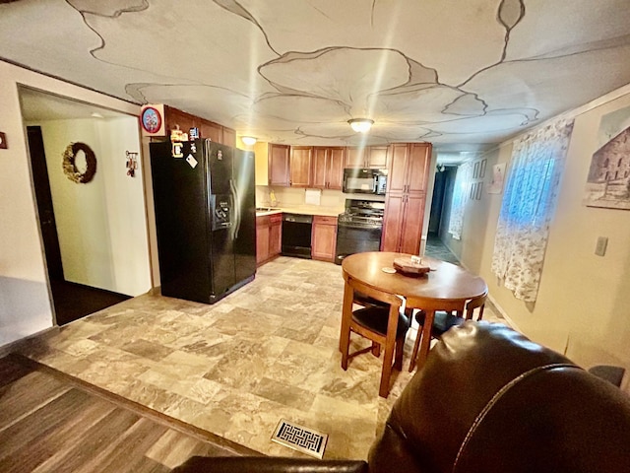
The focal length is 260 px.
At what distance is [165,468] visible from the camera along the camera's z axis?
4.27ft

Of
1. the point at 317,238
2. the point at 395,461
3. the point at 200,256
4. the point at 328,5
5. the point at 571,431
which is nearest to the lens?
the point at 571,431

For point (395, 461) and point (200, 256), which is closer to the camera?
point (395, 461)

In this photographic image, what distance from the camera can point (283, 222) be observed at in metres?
5.11

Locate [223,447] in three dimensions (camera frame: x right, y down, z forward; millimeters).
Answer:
(-488, 1131, 1413)

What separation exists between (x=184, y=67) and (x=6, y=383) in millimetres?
2461

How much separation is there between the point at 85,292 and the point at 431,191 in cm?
578

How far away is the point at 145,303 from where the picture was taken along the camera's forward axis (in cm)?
302

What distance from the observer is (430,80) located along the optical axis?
1.84 metres

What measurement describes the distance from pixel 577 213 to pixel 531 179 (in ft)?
2.43

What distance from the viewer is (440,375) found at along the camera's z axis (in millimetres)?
721

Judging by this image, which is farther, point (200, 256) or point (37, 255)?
point (200, 256)

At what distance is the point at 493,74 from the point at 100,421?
3213 millimetres

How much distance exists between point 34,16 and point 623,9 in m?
2.66

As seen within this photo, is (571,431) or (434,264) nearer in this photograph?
(571,431)

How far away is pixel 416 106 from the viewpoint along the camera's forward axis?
2.43 m

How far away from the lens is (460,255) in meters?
5.45

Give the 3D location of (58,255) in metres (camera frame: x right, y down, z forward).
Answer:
(-3.54, 0.26, 3.64)

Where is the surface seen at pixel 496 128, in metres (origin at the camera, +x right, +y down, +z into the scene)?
(2.11, -1.25, 3.07)

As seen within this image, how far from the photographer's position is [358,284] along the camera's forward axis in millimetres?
1832

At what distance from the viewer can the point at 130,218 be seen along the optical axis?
3098 mm

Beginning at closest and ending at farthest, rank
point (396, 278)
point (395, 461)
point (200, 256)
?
point (395, 461), point (396, 278), point (200, 256)

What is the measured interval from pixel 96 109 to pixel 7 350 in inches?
87.5
